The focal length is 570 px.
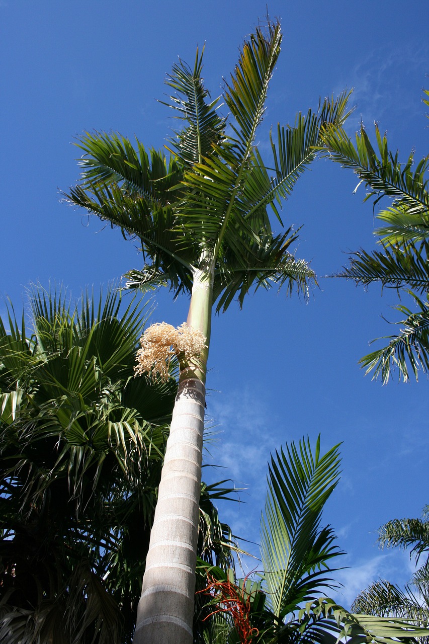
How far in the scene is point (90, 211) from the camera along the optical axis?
6137 millimetres

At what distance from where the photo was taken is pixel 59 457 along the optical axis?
169 inches

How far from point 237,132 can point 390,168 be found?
260 centimetres

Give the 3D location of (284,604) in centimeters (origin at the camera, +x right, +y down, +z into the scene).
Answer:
(51, 204, 411)

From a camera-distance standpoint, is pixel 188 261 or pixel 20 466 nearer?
pixel 20 466

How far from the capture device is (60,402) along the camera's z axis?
16.0 feet

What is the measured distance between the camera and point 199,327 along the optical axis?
4770mm

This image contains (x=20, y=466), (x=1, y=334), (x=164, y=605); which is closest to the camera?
(x=164, y=605)

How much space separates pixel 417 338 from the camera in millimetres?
7672

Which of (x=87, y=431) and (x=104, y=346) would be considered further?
(x=104, y=346)

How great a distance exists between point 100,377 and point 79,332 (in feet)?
2.36

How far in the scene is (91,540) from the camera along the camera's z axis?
194 inches

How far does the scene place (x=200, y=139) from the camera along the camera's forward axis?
6352mm

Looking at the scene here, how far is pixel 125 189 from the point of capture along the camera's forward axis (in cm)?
656

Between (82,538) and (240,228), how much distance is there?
3.24 meters

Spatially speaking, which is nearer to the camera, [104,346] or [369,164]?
[104,346]

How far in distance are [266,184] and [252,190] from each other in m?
0.17

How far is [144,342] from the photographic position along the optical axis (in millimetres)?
4664

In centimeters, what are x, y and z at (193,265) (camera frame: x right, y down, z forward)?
(-21, -58, 586)

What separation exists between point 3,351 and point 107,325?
101cm

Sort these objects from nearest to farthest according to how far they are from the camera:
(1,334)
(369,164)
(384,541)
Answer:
(1,334), (369,164), (384,541)

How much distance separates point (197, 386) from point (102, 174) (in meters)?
3.45

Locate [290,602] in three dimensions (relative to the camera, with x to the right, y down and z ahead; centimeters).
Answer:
(55, 201, 408)
